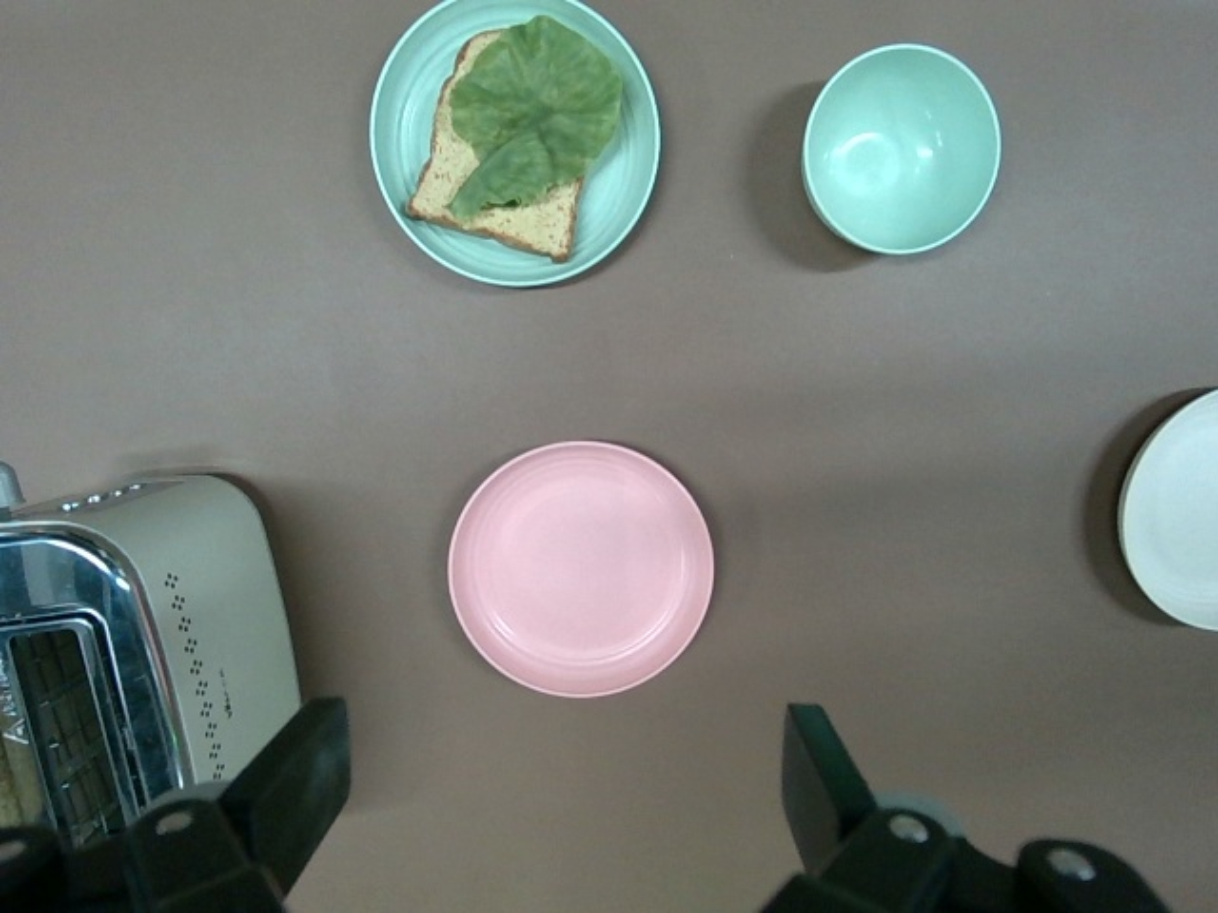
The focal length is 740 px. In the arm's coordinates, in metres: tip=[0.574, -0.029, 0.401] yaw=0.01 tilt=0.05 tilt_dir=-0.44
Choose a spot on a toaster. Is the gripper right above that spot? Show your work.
Toaster: at (149, 666)
Spot straight below the gripper: (578, 489)
Gap right in the picture ≈ -0.230 m
Gap up in the picture ≈ -0.066 m
Picture right, in the arm's axes = (cos(yaw), sin(yaw)) = (cos(0.01), sin(0.01)) = (1.000, 0.010)
Picture up, in the arm's axes = (-sin(yaw), cos(yaw)) = (-0.010, 1.000)
Move = gap right × picture right + gap up × picture up = -0.230 × (1.000, 0.010) + (-0.066) × (-0.010, 1.000) = (-0.229, -0.068) m
Goal = tip + move = (0.574, -0.029) + (-0.229, -0.068) = (0.345, -0.097) m
Distance to move = √((-0.229)² + (-0.068)²) = 0.239 m
Lined up (within 0.02 m)? 0.239 ≥ 0.02, so no
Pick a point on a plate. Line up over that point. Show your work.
Plate: at (619, 185)
Spot straight below the gripper: (578, 489)
Gap right in the picture ≈ 0.035 m
Gap up in the picture ≈ 0.220 m
Picture right, in the arm's axes = (cos(yaw), sin(yaw)) = (cos(0.01), sin(0.01)) = (1.000, 0.010)
Picture up, in the arm's axes = (-sin(yaw), cos(yaw)) = (-0.010, 1.000)
Move = gap right × picture right + gap up × picture up = 0.035 × (1.000, 0.010) + 0.220 × (-0.010, 1.000) = (0.033, 0.220) m
Goal = tip + move = (0.574, -0.029) + (0.033, 0.220) = (0.607, 0.191) m
Distance to move = √(0.033² + 0.220²) = 0.222 m
Already lined up (within 0.02 m)? 0.222 ≥ 0.02, so no
